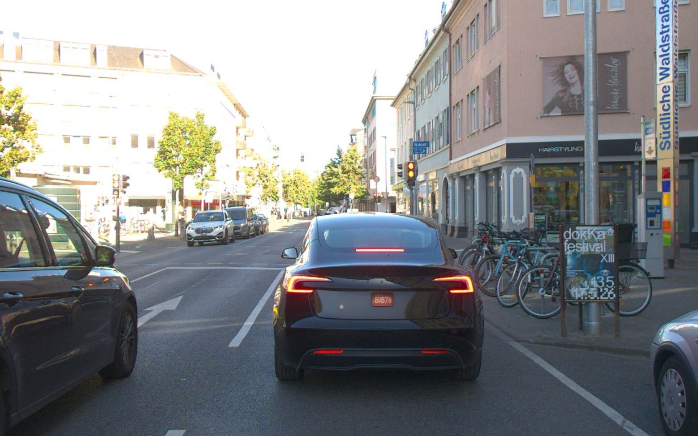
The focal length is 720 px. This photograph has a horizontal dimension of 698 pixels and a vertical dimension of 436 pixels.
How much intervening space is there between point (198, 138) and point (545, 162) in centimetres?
2421

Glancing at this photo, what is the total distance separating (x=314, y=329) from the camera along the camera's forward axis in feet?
19.4

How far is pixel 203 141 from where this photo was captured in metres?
52.7

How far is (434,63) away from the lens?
45.3m

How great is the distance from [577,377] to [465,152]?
29831mm

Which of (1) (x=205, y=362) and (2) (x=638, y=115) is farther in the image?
(2) (x=638, y=115)

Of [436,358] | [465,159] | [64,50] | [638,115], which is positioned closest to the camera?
[436,358]

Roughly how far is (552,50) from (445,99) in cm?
1526

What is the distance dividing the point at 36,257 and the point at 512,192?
24011mm

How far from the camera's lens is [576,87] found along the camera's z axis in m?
26.5

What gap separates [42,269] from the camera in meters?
4.75

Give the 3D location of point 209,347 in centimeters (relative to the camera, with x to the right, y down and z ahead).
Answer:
(-156, 138, 811)

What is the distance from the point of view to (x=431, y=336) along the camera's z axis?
5.70 metres

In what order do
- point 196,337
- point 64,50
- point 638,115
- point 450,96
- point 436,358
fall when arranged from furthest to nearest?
1. point 64,50
2. point 450,96
3. point 638,115
4. point 196,337
5. point 436,358

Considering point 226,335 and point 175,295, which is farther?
point 175,295

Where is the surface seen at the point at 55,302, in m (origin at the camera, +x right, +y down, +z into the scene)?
(-1.91, 0.53, 4.74)

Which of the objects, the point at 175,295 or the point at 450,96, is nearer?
the point at 175,295

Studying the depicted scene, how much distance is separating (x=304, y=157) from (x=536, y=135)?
39.2m

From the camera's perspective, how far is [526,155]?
2706cm

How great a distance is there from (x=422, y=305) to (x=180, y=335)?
4277mm

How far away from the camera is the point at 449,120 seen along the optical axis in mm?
40517

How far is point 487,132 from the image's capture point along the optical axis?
3090cm

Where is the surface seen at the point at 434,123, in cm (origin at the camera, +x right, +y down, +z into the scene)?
(537, -568, 4534)
